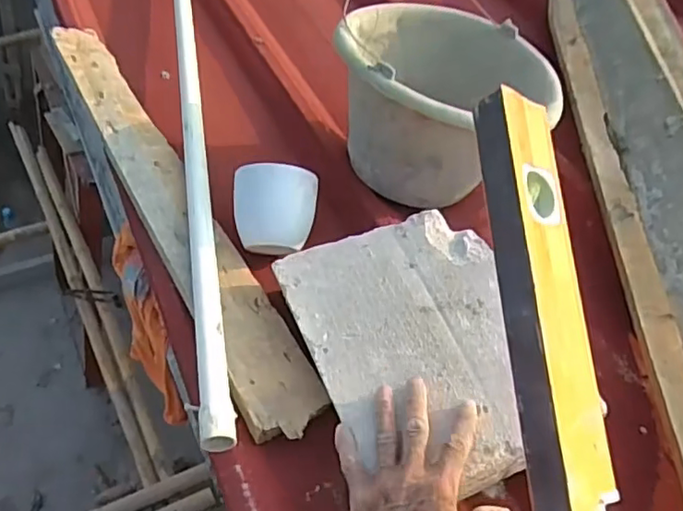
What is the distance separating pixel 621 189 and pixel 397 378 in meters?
0.383

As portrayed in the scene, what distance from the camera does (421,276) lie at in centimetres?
57.7

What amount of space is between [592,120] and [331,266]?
438 mm

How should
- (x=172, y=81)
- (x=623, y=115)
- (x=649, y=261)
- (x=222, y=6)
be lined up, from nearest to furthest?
(x=649, y=261) < (x=623, y=115) < (x=172, y=81) < (x=222, y=6)

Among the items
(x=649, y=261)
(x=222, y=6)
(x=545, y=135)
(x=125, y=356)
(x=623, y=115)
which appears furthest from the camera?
(x=125, y=356)

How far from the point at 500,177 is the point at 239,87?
0.607 meters

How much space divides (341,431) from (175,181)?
388 millimetres

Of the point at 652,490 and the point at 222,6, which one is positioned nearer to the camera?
the point at 652,490

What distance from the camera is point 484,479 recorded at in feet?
1.579

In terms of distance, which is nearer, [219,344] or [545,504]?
[545,504]

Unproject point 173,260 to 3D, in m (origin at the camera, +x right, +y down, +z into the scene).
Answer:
(-0.184, 0.006, 0.648)

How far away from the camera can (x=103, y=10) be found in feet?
3.425

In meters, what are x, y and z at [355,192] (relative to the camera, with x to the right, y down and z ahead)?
(0.017, -0.078, 0.741)

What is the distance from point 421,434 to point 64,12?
3.116 ft

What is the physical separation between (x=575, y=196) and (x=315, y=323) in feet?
1.315

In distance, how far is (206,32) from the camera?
3.282ft

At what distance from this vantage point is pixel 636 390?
60.4cm

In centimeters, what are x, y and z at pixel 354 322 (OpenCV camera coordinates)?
(1.2, 6.3, 55.6)

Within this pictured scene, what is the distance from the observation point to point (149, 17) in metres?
1.043

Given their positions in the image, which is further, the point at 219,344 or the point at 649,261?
the point at 649,261

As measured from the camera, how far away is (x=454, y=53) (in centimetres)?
80.6

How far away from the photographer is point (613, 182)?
726 millimetres

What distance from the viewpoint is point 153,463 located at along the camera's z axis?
228.6 cm
